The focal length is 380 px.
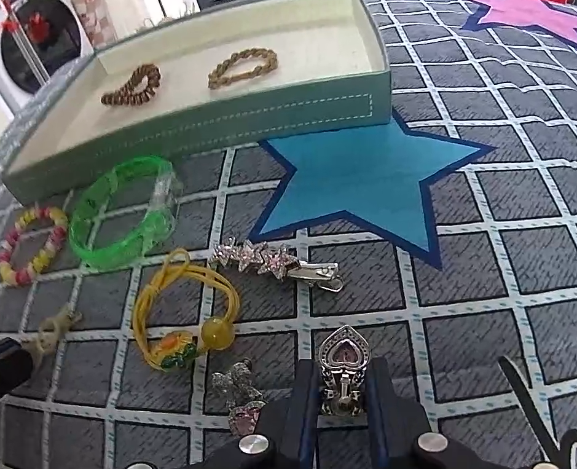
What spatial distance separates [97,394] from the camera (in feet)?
0.473

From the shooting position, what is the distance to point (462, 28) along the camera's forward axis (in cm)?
28.2

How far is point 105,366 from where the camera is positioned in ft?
0.500

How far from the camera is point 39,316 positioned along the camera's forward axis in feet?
0.596

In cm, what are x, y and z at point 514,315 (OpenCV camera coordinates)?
(8.7, 3.0, 12.5)

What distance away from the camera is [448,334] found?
0.420 ft

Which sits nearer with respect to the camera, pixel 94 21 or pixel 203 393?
pixel 203 393

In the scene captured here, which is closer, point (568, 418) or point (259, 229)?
point (568, 418)

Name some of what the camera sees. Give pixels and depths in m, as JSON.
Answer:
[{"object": "silver heart-shaped clip", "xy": [343, 359], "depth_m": 0.128}, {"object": "beige hair clip", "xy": [54, 331], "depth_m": 0.171}, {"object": "star clip", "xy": [263, 257], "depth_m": 0.159}]

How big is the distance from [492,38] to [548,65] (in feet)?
0.195

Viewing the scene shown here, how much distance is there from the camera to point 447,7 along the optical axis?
319mm

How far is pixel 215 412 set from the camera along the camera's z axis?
0.425ft

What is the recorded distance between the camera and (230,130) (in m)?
0.214

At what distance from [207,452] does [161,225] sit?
111 mm

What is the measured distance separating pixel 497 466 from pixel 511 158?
0.168 m

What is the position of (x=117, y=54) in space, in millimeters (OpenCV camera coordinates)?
(-195, -203, 358)

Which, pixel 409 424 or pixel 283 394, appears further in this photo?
pixel 283 394

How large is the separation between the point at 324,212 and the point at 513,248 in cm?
8.8
